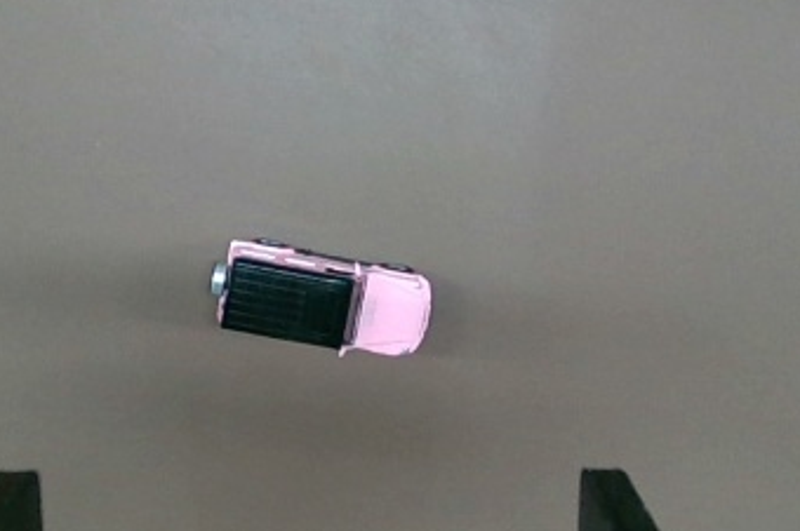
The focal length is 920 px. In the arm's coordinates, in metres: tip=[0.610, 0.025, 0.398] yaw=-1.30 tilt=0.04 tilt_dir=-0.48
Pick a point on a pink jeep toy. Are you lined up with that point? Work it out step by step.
Pink jeep toy: pixel (325, 304)
Going straight down, the gripper lands at: (335, 207)
Gap right in the image: about -0.007 m
Gap up in the image: about -0.050 m
Image right, in the arm's axes = (cos(yaw), sin(yaw)) = (cos(-1.30), sin(-1.30)) = (0.267, -0.964)
Image up, in the arm's axes = (-sin(yaw), cos(yaw)) = (0.964, 0.267)
Move = gap right * image right + gap up * image up = -0.007 * (0.267, -0.964) + (-0.050) * (0.964, 0.267) = (-0.050, -0.007) m
Goal = tip + move = (0.610, 0.025) + (-0.050, -0.007) = (0.560, 0.018) m
Distance to move = sqrt((-0.050)^2 + (-0.007)^2) = 0.050 m
Lined up (within 0.02 m)? 0.050 >= 0.02, so no
